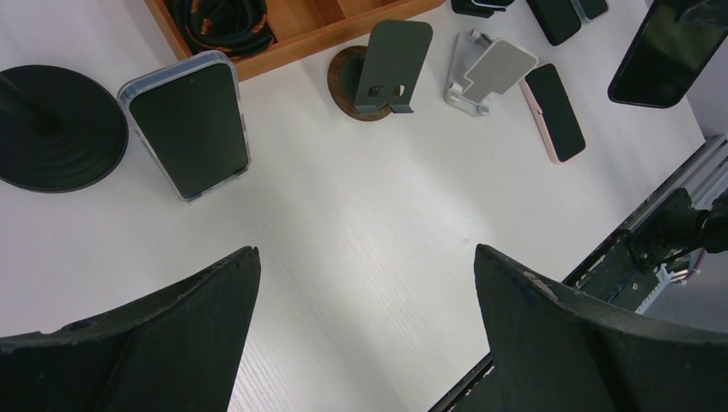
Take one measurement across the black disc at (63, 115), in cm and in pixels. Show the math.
Actual size ≈ 11.0 cm
Edges: (63, 69), (63, 191)
Size in the image = 191 - 69 = 122 px
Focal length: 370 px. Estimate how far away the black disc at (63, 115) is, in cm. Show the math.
Depth = focal length × actual size / size in the image = 370 × 11.0 / 122 = 33.4 cm
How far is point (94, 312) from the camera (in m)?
0.330
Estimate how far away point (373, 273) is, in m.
0.435
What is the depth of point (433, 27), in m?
0.502
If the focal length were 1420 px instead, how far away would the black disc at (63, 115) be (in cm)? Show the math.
Depth = focal length × actual size / size in the image = 1420 × 11.0 / 122 = 128.0 cm
